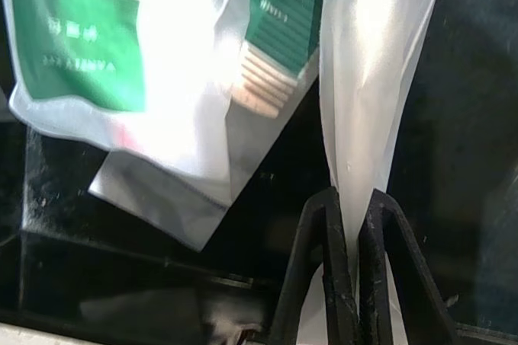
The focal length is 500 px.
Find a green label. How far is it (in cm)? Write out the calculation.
Location: (79, 53)
Opposite edges: (16, 40), (137, 40)
Size in pixels = 137 − 16 = 121 px
Physical size ≈ 2.6 cm
Distance from the camera = focal length × physical size / size in pixels = 500 × 2.6 / 121 = 10.7 cm
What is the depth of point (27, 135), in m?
0.148
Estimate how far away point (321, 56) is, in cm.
12.7
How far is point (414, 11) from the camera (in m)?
0.124
